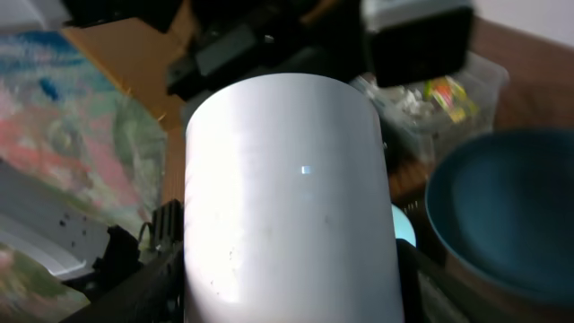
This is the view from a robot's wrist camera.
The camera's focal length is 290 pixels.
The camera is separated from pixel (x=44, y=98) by 79 cm.
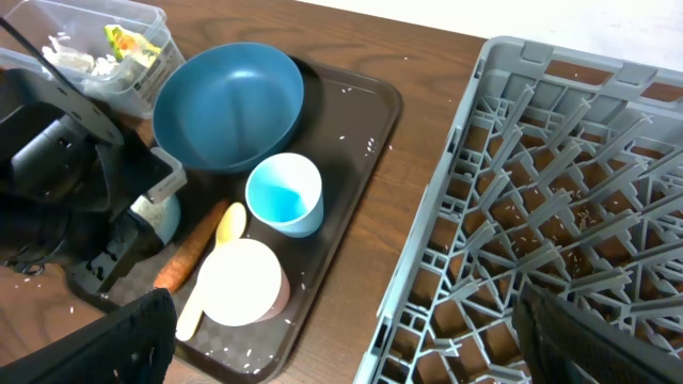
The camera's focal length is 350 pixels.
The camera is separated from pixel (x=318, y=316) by 37 cm.
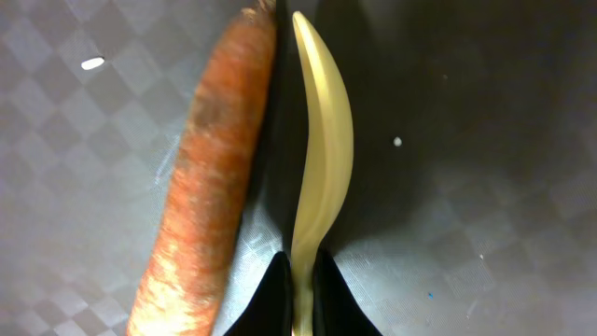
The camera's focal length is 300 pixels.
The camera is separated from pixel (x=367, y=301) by 10 cm.
